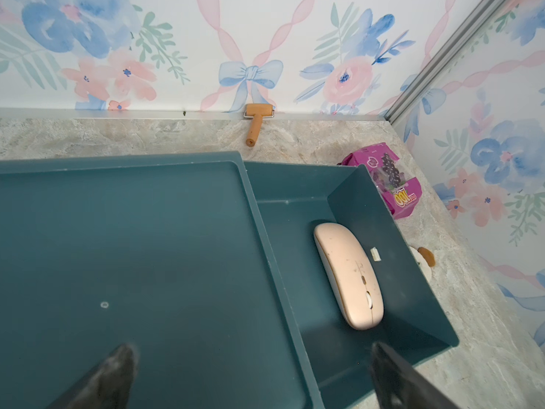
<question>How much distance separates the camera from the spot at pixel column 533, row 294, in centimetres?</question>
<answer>58.8</answer>
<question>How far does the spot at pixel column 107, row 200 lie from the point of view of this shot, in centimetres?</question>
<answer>14.5</answer>
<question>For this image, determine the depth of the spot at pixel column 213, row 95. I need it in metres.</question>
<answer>0.529</answer>
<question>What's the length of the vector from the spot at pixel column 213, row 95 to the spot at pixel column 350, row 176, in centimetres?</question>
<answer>36.4</answer>
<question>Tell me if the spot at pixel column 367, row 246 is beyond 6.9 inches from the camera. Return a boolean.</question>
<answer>True</answer>
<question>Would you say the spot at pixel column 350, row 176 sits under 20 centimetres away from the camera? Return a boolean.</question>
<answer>False</answer>
